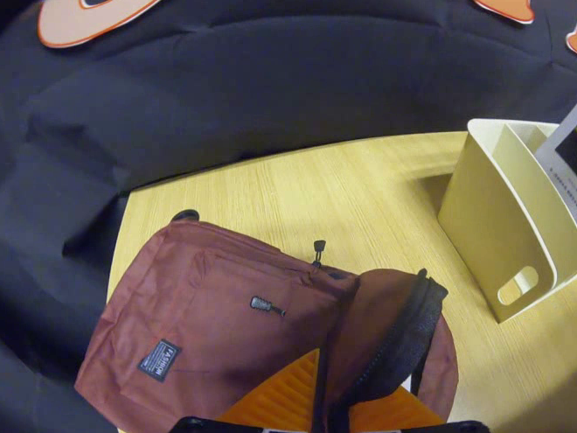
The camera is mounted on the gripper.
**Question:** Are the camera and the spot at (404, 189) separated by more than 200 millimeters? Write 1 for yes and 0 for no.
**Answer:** 1

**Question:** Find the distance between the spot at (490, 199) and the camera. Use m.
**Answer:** 0.271 meters

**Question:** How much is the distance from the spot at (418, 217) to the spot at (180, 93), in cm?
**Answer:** 44.7 centimeters

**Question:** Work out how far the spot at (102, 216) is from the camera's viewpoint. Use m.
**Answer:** 0.500 meters

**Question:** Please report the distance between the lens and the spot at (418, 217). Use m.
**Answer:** 0.438 meters

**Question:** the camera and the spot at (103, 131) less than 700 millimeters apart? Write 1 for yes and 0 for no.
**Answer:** 1

